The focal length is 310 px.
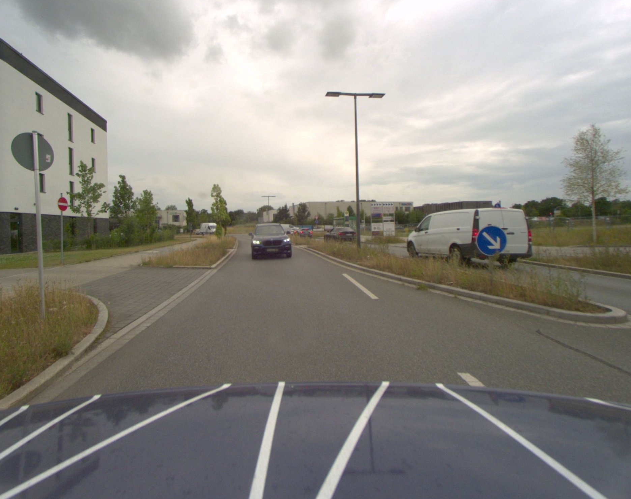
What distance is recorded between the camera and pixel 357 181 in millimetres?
13269

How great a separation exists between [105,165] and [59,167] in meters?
9.26

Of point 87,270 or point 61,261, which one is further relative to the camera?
point 61,261

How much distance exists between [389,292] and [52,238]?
2849cm

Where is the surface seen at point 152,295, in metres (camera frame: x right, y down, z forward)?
(-4.01, 1.12, 7.17)

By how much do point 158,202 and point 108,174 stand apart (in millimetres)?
8420

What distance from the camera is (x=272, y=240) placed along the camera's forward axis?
13.7 m

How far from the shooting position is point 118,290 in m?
7.69

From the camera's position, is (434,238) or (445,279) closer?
(445,279)

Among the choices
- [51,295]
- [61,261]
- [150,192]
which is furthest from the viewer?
[150,192]

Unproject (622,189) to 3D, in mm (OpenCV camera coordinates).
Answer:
(16694, -3392, 18818)

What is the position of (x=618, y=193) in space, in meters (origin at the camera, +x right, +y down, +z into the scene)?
(16.36, -3.13, 18.68)

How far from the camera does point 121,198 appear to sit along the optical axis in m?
26.4

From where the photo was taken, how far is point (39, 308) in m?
5.19

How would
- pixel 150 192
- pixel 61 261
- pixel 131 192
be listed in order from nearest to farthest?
1. pixel 61 261
2. pixel 131 192
3. pixel 150 192

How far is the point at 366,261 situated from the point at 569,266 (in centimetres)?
625

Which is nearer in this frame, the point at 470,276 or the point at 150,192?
the point at 470,276

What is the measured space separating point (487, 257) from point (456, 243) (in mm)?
4426

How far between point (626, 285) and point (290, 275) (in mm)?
8431

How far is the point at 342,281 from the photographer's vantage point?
863 cm

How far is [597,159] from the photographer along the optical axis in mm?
19339

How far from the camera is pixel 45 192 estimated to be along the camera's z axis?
2222cm

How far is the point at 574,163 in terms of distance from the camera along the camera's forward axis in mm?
19687
